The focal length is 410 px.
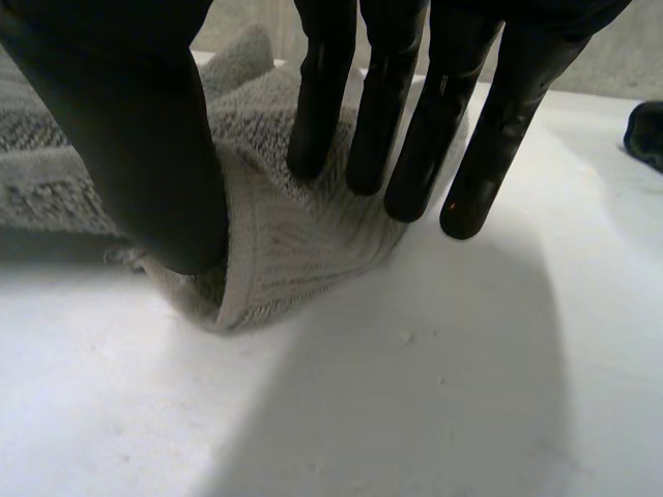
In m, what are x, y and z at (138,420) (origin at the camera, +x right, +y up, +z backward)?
(-0.042, -0.039, -0.090)

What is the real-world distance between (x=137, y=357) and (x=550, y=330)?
118 millimetres

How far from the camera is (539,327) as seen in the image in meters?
0.123

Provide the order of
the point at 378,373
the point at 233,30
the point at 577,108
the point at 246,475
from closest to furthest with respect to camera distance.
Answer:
the point at 246,475 < the point at 378,373 < the point at 577,108 < the point at 233,30

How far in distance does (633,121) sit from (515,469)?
0.281m

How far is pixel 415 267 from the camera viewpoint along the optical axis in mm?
145

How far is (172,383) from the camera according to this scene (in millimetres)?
98

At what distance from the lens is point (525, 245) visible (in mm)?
164

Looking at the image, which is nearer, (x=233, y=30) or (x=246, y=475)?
(x=246, y=475)

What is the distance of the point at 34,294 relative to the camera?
122 millimetres

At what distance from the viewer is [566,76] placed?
532mm

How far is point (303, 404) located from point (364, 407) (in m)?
0.015

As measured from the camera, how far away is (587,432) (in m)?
0.095

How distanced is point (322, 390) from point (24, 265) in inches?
4.29

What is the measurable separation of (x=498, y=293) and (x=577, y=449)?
0.054 metres

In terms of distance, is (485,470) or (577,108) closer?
(485,470)

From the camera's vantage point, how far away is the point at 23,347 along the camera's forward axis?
0.343 ft

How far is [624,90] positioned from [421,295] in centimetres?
56.5

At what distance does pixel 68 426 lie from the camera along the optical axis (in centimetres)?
8.7

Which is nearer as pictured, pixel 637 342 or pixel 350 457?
pixel 350 457

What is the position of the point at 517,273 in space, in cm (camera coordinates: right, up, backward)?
(6.8, -1.0, -14.6)

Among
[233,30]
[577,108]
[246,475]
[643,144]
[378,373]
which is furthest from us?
[233,30]

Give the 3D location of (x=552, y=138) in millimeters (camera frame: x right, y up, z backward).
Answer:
(173, 82, -311)
